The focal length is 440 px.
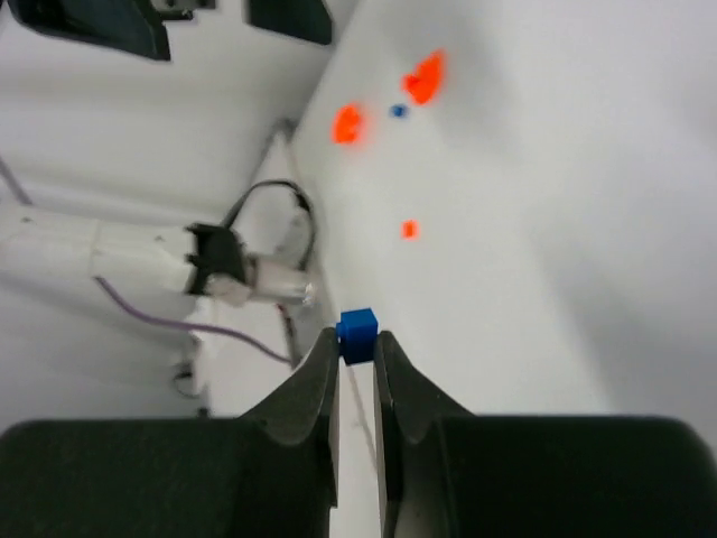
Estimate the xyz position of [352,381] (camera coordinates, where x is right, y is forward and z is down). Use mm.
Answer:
(-16, 490, 119)

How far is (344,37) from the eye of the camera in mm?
613

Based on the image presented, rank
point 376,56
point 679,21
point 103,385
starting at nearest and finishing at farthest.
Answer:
point 679,21, point 376,56, point 103,385

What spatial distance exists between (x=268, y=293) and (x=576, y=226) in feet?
1.274

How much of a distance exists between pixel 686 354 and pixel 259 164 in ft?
2.585

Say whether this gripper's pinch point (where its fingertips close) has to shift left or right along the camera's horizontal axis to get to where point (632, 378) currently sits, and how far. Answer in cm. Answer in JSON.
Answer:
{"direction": "right", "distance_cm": 15.7}

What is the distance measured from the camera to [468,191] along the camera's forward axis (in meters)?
0.380

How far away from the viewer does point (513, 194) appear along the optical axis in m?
0.339

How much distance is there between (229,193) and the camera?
0.913 m

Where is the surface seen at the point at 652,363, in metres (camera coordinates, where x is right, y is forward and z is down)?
(0.161, 0.245, 0.050)

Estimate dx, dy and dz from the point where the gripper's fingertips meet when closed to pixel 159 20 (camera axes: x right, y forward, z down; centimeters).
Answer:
(-7.8, 2.2, -12.1)

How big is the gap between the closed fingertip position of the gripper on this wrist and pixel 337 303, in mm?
396

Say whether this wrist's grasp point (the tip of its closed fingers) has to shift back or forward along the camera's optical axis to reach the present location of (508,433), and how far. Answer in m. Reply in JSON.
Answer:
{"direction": "back", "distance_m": 0.116}

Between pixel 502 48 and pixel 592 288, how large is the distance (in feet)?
0.716

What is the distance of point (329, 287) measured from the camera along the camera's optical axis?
1.853 feet

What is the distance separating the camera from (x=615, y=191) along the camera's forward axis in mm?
274

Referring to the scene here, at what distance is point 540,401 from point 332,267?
1.071ft

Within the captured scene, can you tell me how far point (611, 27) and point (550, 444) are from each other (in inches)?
13.53

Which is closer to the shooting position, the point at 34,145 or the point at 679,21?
the point at 679,21

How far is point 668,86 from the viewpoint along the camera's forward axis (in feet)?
0.837

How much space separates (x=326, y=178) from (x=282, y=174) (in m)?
0.142

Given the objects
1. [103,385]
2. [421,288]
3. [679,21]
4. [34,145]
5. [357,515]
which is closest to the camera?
[679,21]

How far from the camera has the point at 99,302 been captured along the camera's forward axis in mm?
1070

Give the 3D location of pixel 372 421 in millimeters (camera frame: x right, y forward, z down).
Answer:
(6, 453, 152)

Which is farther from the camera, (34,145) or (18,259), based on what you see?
(34,145)

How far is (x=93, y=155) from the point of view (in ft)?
2.525

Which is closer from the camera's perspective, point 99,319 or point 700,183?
point 700,183
